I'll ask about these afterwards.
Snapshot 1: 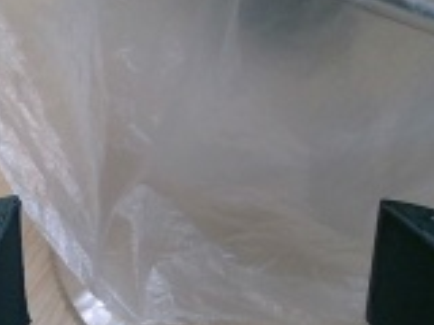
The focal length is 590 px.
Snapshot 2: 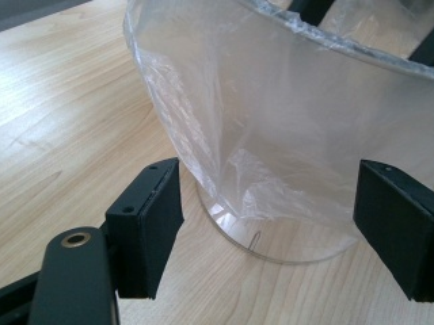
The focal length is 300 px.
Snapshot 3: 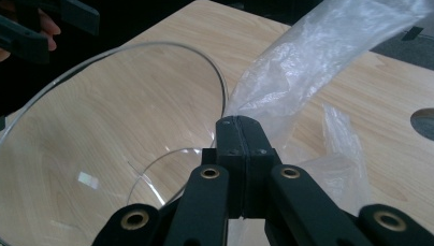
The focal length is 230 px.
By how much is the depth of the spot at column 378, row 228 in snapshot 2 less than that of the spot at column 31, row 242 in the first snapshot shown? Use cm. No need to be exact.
13
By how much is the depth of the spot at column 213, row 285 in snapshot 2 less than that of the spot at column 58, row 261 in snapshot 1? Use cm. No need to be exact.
3
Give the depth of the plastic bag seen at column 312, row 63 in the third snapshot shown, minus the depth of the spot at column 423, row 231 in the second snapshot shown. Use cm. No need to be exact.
10
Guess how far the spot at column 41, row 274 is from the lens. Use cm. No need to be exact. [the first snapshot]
21
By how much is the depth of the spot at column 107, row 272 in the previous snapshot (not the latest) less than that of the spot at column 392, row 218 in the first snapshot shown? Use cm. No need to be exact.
4
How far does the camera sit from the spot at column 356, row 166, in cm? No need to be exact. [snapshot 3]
25
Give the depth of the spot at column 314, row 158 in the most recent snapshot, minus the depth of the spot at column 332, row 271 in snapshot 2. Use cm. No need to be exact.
7
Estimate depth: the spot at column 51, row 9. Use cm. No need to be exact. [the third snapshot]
22
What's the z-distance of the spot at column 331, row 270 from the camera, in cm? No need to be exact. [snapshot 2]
19
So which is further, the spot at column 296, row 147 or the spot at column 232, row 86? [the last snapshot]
spot at column 232, row 86
